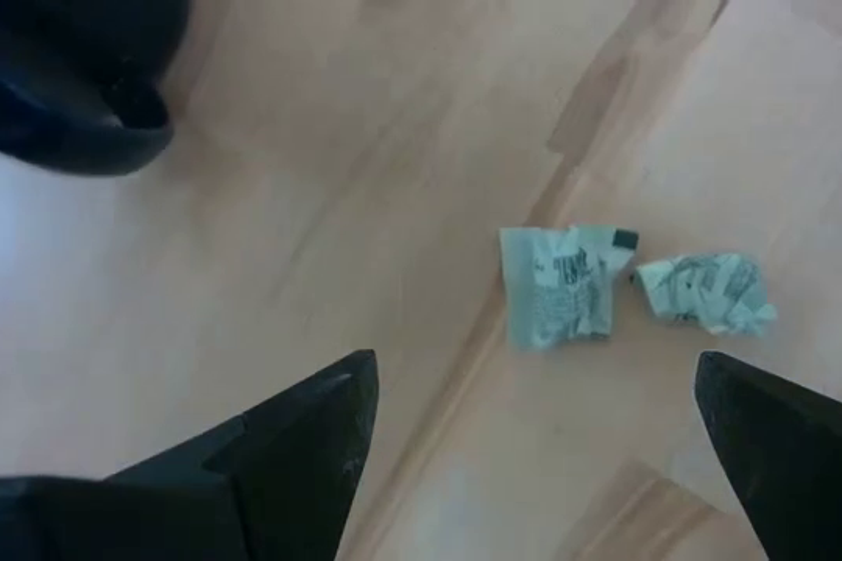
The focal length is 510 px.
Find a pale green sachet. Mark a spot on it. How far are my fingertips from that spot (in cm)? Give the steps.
Where the fingertips would meet: pixel (541, 373), depth ≈ 11.0 cm
Pale green sachet: pixel (563, 264), depth ≈ 15.1 cm
Forward = object depth − fingertip depth = 15.1 − 11.0 = 4.1 cm
Right of the fingertips ≈ 1.1 cm
Down from the fingertips ≈ -2.5 cm
Straight-line distance = √(forward² + right² + down²) = √(4.1² + 1.1² + (-2.5)²) = 4.9 cm
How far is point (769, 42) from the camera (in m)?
0.153
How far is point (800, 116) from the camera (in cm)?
15.4
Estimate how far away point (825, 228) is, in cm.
15.5
